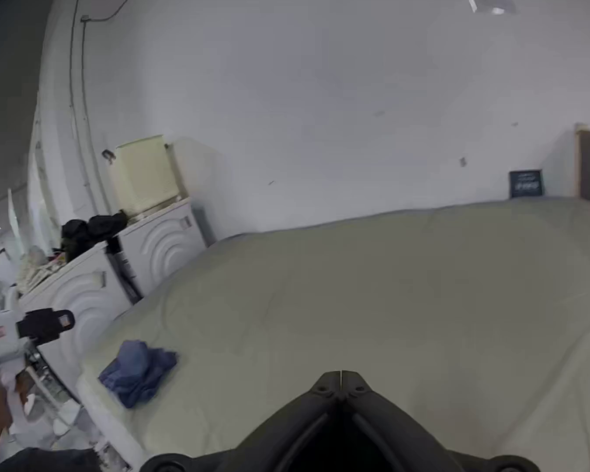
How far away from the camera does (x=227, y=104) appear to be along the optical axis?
132.4 centimetres

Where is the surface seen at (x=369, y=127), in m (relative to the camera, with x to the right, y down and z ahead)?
(0.325, -0.509, 1.052)

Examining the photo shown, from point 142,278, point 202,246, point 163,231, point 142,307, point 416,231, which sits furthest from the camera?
point 202,246

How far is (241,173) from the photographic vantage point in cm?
146.6

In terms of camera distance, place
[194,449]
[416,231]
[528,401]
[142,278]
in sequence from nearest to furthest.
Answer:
[528,401]
[194,449]
[416,231]
[142,278]

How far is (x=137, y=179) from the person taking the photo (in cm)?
138.4

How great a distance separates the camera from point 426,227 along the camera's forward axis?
794 mm

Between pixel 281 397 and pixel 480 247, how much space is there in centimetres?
61.4

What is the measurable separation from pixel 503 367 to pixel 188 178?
1890 mm

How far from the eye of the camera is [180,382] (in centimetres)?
45.2

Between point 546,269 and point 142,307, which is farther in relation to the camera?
point 142,307

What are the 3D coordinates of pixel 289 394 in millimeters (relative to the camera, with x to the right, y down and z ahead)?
(-18, 253, 349)

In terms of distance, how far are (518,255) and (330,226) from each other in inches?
32.31

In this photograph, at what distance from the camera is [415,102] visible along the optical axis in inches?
35.94

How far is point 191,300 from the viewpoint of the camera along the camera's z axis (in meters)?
0.850

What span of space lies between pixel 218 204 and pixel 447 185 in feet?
4.484

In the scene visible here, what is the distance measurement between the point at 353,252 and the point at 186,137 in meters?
1.416

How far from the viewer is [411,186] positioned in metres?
1.061

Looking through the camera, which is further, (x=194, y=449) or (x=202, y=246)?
(x=202, y=246)

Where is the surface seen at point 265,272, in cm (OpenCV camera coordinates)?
(-10.5, 12.4, 86.6)

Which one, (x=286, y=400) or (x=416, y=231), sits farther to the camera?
(x=416, y=231)

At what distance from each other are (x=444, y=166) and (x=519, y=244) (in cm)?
59.1

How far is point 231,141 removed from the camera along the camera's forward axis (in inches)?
55.46
